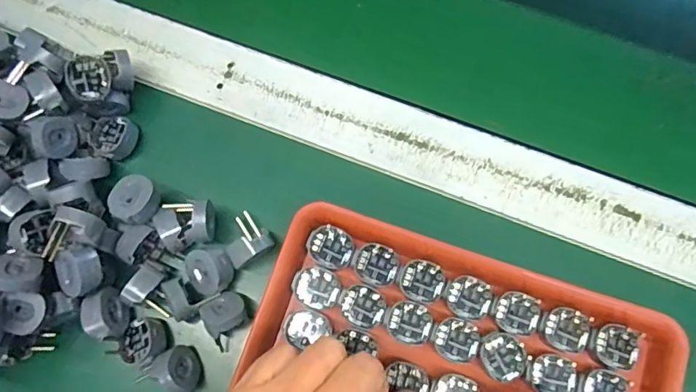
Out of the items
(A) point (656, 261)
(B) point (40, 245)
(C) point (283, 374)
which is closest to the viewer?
(C) point (283, 374)

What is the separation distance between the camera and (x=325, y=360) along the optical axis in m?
0.254

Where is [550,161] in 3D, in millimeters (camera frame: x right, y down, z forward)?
(135, -23, 349)

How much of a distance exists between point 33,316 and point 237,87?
18.9cm

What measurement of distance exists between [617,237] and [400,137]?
15.4cm

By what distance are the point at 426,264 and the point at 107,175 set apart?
216 millimetres

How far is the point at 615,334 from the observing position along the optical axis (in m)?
0.309

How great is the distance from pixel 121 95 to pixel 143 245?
0.101 m

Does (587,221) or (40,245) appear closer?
(40,245)

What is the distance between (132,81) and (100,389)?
196mm

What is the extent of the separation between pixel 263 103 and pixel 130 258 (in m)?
0.133

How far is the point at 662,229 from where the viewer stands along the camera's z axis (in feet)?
1.108

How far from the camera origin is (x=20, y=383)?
1.058 feet

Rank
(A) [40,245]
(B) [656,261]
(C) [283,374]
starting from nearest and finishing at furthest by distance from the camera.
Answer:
(C) [283,374], (A) [40,245], (B) [656,261]

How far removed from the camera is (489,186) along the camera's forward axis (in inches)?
13.61

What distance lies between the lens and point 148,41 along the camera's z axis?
373 mm

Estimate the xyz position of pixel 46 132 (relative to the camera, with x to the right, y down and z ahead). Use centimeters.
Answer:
(-18.0, -3.8, 31.1)

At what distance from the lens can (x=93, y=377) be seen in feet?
1.069

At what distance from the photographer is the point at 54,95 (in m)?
0.318

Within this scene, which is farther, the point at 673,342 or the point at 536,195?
the point at 536,195

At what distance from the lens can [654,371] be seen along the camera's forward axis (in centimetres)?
30.5

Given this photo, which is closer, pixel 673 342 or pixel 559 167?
pixel 673 342

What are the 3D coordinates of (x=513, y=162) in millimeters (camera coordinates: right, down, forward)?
(111, -22, 350)
